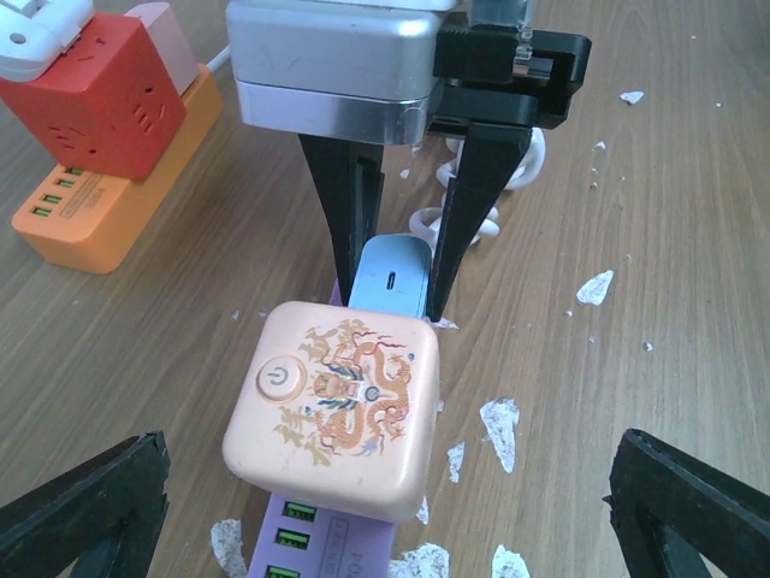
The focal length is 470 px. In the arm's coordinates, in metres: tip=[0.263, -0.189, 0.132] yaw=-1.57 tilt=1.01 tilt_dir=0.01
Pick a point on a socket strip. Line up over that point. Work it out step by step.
Socket strip: pixel (284, 556)
Going straight down, the gripper lands at: (390, 491)
Offset right in the picture ≈ -0.038 m
Offset up in the picture ≈ -0.011 m
Picture right, in the arm's axes = (cos(yaw), sin(yaw)) = (cos(-1.57), sin(-1.57)) = (0.001, -1.000)
Picture up, in the arm's axes = (-sin(yaw), cos(yaw)) = (1.000, 0.001)
Move = offset right × picture right + offset up × picture up = -0.038 × (0.001, -1.000) + (-0.011) × (1.000, 0.001) = (-0.011, 0.038) m
Goal = tip + move = (0.263, -0.189) + (-0.011, 0.038) = (0.252, -0.151) m
Length of the move = √((-0.011)² + 0.038²) = 0.040 m
Lined up already (within 0.02 m)? 0.040 ≥ 0.02, so no
